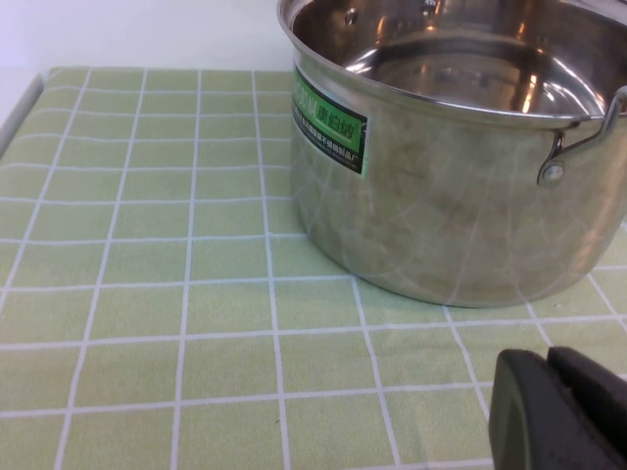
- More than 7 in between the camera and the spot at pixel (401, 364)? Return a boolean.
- True
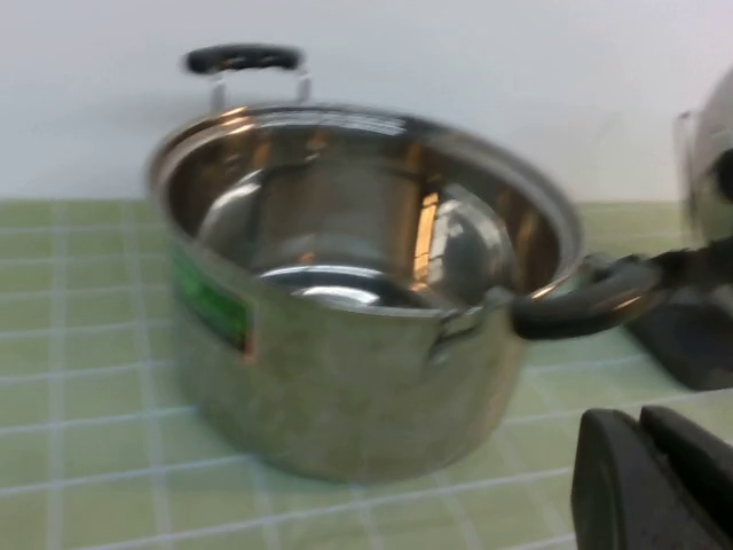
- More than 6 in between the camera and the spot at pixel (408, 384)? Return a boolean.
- True
